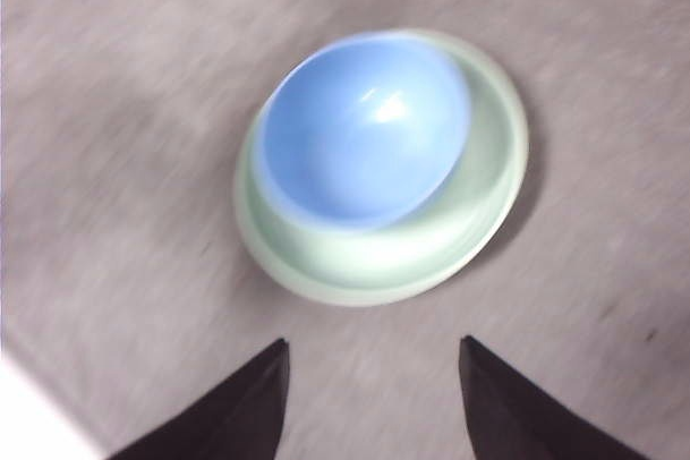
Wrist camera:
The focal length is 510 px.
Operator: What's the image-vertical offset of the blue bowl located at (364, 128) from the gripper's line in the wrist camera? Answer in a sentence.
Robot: That's 0.9 centimetres up, gripper frame.
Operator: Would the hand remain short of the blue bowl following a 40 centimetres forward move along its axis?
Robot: No.
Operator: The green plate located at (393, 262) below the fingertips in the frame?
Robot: No.
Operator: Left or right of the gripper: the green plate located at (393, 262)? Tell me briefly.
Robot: Right!
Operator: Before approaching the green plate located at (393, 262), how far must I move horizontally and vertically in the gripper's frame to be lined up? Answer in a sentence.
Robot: You'd move 1.4 centimetres right and 6.6 centimetres down.
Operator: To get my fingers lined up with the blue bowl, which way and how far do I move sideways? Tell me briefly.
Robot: Should be 0.6 centimetres left.
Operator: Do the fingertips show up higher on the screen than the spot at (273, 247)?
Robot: No.
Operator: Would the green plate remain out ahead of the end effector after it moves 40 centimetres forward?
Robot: No.
